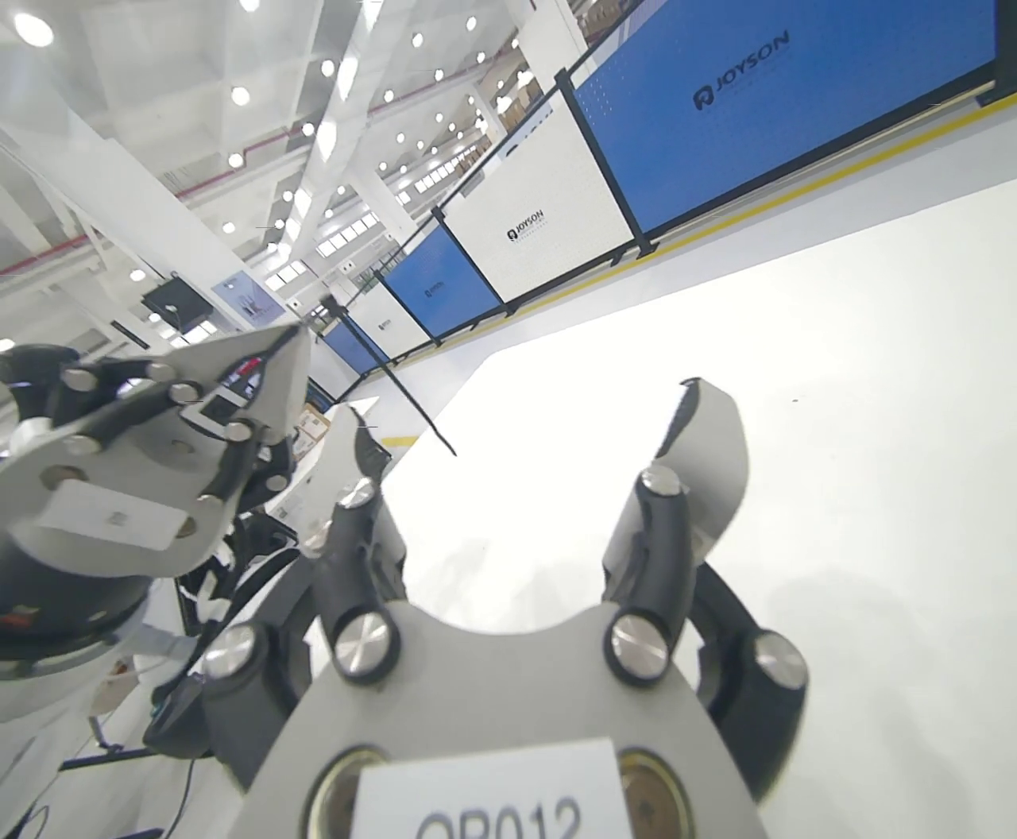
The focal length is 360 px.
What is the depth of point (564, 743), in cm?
4.8
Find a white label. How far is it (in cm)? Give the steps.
Position in the image: (542, 790)
Edges: (358, 788), (620, 788)
Size in pixels = 620 − 358 = 262 px
Actual size ≈ 3.2 cm
Depth = focal length × actual size / size in pixels = 360 × 3.2 / 262 = 4.4 cm
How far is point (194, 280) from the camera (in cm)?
347.0
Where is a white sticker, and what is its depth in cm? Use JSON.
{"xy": [121, 511], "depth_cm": 13.7}
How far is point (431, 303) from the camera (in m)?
3.61
